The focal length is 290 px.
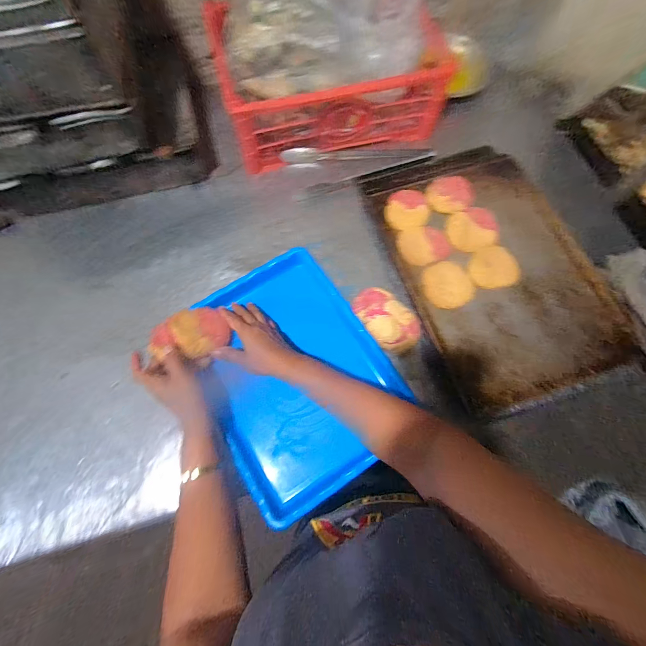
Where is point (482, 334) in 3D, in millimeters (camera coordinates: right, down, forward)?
(271, 20, 498)

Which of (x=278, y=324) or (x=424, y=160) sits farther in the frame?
(x=424, y=160)

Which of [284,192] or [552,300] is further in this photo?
[284,192]

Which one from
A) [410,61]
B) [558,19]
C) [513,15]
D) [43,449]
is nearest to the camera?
[43,449]

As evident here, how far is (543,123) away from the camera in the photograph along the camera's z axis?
725mm

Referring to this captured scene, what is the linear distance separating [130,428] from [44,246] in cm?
44.6

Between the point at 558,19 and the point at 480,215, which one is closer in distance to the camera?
the point at 480,215

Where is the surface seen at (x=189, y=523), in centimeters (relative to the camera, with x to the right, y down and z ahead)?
(-16.0, 23.8, 35.0)

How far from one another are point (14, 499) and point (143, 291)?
370mm

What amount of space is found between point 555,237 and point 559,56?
0.471 meters

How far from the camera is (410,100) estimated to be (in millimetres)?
616

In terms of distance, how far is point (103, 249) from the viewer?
22.50 inches

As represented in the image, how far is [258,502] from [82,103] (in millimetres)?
618

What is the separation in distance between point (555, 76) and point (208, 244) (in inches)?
34.61

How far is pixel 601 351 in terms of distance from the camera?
1.617ft

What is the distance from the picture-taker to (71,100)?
411 millimetres

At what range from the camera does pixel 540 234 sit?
55.5 centimetres

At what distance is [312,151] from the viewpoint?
633mm

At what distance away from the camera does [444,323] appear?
51.1 centimetres

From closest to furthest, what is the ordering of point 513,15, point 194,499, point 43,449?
point 194,499 → point 43,449 → point 513,15

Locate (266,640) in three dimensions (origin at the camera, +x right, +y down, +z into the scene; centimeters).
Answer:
(-4.2, 23.4, 21.6)

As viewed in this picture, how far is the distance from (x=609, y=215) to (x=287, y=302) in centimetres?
72.4

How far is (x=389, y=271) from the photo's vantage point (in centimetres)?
55.6
